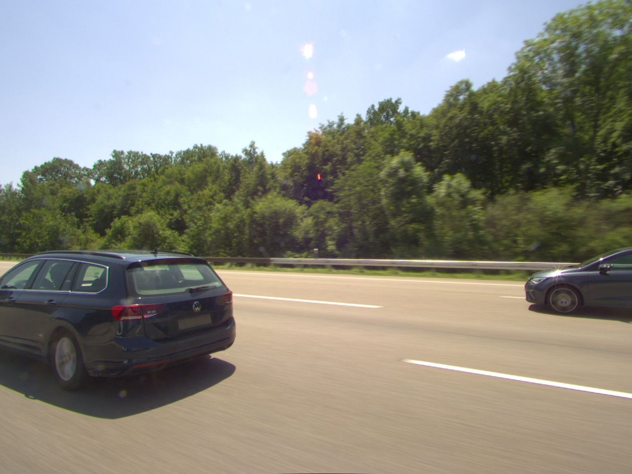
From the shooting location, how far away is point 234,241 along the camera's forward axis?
32.4 m

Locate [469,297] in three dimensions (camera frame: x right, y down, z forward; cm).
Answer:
(451, 171, 1131)

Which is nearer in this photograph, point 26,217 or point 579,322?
point 579,322

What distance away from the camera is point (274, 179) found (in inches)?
1857

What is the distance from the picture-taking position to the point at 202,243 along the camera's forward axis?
3681 cm

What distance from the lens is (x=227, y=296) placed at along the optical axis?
13.3 feet

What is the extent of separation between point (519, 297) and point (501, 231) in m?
12.3

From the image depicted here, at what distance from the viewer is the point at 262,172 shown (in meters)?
45.0

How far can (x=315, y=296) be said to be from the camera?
11.8 m

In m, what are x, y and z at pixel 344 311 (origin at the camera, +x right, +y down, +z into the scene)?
(0.67, 1.67, 9.04)

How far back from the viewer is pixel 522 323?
7470mm

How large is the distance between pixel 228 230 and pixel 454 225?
18.7 m

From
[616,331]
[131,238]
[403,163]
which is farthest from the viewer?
[131,238]

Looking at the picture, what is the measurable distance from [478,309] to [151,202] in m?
57.3

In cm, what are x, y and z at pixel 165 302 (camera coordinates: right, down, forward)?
(-132, 55, 342)

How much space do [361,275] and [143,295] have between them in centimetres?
1686

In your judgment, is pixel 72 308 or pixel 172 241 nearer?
pixel 72 308

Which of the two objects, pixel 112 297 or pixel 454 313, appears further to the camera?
pixel 454 313

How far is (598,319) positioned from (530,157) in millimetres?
30814

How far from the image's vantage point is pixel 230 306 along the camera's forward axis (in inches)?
131

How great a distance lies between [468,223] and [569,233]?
199 inches

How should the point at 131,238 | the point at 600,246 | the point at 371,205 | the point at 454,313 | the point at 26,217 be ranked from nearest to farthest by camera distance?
1. the point at 454,313
2. the point at 600,246
3. the point at 371,205
4. the point at 131,238
5. the point at 26,217

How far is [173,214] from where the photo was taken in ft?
178
